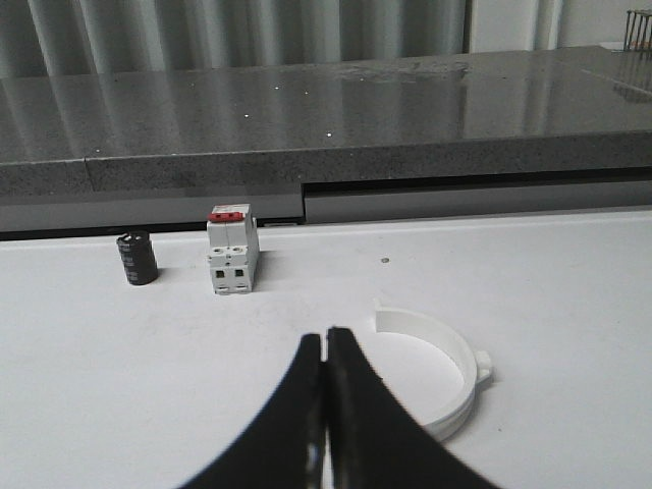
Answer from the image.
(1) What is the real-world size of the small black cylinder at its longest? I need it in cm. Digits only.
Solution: 5.3
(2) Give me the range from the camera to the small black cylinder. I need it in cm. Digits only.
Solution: 47.5
